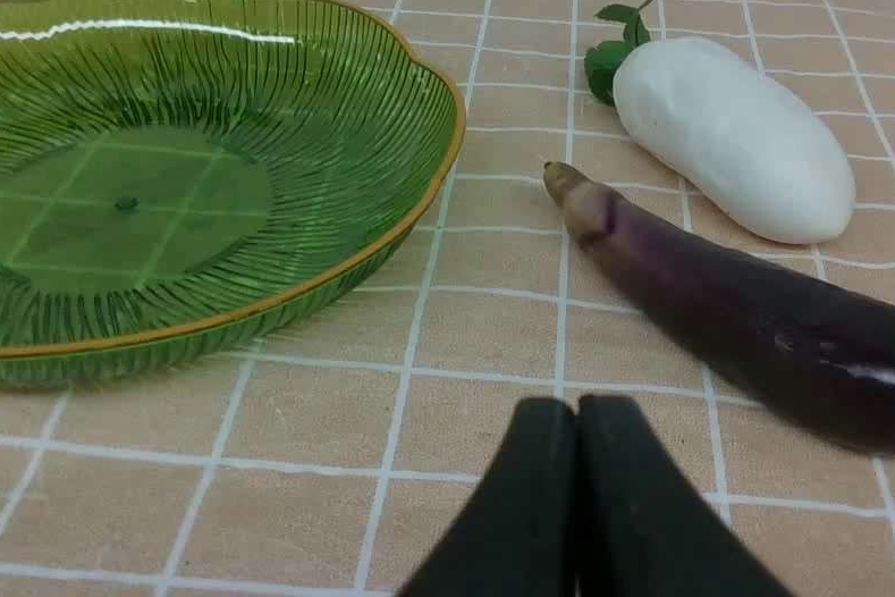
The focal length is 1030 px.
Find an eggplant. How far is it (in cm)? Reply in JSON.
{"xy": [771, 325], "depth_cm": 30.8}
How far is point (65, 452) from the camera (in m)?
0.30
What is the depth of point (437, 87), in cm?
40.9
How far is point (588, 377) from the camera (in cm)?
33.5
